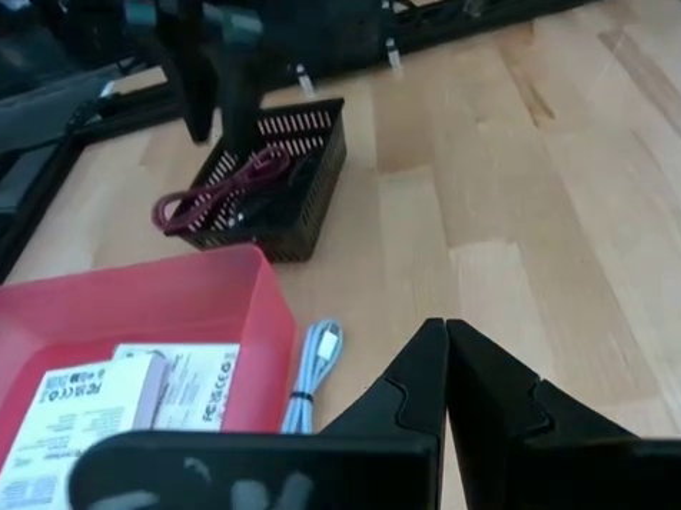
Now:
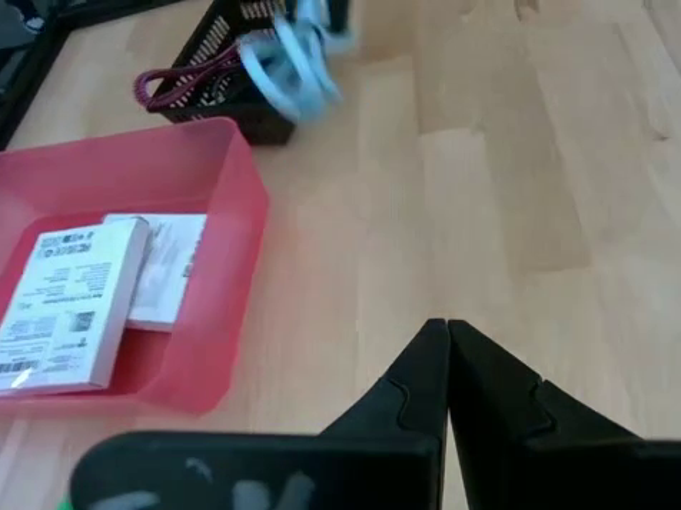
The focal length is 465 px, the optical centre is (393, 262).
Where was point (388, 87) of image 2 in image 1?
[410, 198]
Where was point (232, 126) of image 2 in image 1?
[259, 254]
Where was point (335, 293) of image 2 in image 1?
hidden
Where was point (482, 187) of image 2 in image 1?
[524, 306]
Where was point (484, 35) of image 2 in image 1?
[502, 142]
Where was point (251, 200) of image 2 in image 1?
[277, 330]
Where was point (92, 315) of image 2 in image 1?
hidden
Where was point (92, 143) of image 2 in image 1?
[107, 273]
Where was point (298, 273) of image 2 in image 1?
[330, 410]
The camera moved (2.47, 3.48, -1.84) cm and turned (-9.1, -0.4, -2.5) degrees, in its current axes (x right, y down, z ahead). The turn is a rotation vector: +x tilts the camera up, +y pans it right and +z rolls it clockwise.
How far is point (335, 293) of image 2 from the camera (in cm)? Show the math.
Match in image 1: hidden, so can't triangulate
Estimated depth: about 29.3 cm
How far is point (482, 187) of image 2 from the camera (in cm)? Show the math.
Match in image 1: (524, 306)
Lens distortion: small
With the camera's turn undone = (524, 306) rotated by (9.1, 0.4, 2.5) degrees = (527, 238)
Shift in y = 238 - 187 = 51 px
Pixels from centre = 238 - 262 = -24 px
Depth = (focal length * move down - pixels from centre * move ahead) / shift = (465 * 3.48 - (-24) * (-1.84)) / 51 = (1618.2 - 44.16) / 51 = 1574.04 / 51 = 30.9 cm
